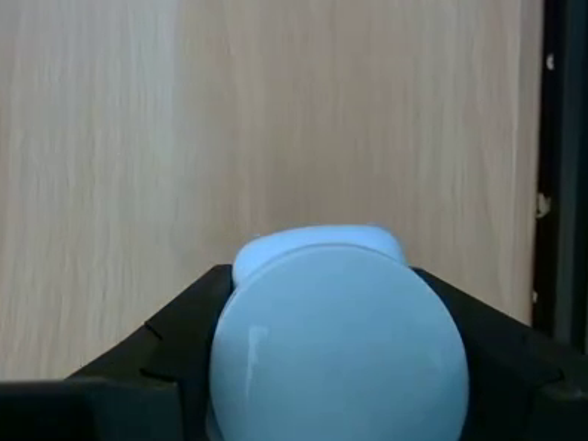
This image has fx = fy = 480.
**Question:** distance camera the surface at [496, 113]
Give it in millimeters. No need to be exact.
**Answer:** 160 millimeters

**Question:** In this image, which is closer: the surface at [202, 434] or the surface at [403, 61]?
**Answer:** the surface at [202, 434]

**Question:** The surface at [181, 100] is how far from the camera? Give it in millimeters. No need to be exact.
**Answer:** 160 millimeters

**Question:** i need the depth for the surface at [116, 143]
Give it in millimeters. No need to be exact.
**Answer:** 161 millimeters

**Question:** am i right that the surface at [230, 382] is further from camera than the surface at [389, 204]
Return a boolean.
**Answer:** false

